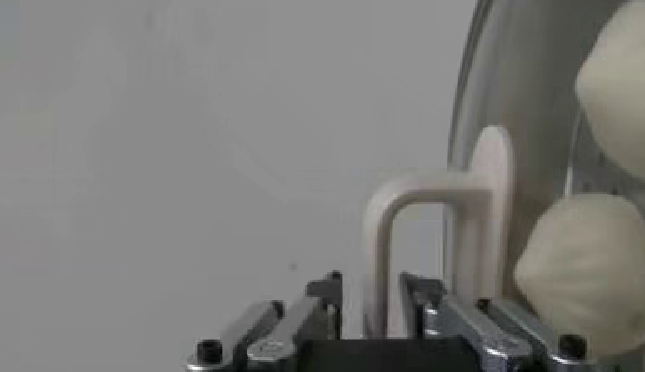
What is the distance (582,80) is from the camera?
20.3 cm

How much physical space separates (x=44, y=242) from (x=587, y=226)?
0.468 meters

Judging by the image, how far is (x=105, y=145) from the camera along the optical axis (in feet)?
1.668

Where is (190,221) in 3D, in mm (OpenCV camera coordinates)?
(-121, 32, 516)

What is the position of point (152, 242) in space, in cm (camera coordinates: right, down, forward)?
(-15.7, 5.2, 51.8)

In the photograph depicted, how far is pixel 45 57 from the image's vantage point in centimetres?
50.0

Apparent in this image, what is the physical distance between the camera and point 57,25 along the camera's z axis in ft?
1.629

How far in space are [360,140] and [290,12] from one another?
133mm

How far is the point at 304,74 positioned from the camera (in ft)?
1.642

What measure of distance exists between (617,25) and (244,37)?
0.359 meters

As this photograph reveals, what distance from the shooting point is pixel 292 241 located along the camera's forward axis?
0.517 meters

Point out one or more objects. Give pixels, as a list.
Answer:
- clear glass lid (540, 47)

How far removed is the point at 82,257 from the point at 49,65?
0.584 ft

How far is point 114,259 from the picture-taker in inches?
20.45

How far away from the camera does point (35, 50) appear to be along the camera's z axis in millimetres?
499
